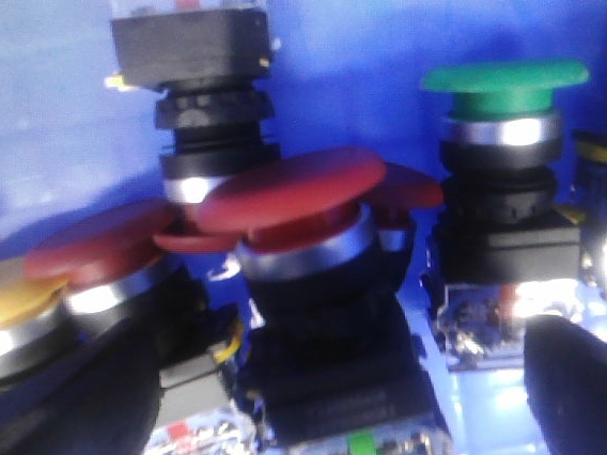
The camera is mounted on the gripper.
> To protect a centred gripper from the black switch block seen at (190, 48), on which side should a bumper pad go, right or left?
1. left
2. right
1
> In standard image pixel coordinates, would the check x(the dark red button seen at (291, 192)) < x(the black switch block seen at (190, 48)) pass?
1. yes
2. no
2
